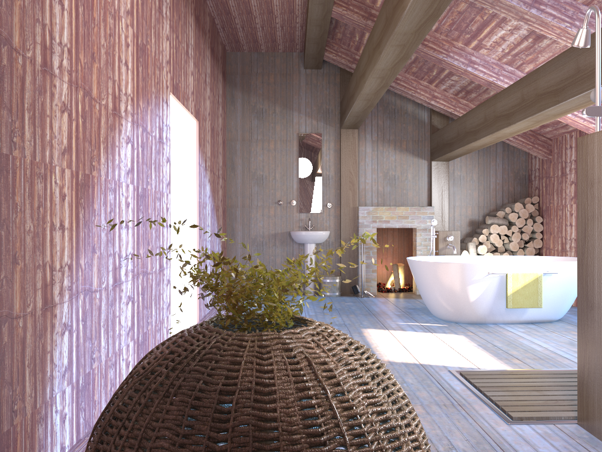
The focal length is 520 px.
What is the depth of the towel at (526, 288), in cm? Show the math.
Endpoints: (506, 290), (542, 290)
Physical size ≈ 35.7 cm
Apparent size = 542 - 506 = 36 px
Distance from the camera = focal length * physical size / apparent size = 520 * 35.7 / 36 = 515.7 cm
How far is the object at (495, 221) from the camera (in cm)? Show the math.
Endpoints: (485, 219), (508, 222)
Physical size ≈ 34.0 cm
Apparent size = sqrt((508 - 485)^2 + (222 - 219)^2) = 23 px
Distance from the camera = focal length * physical size / apparent size = 520 * 34.0 / 23 = 768.7 cm
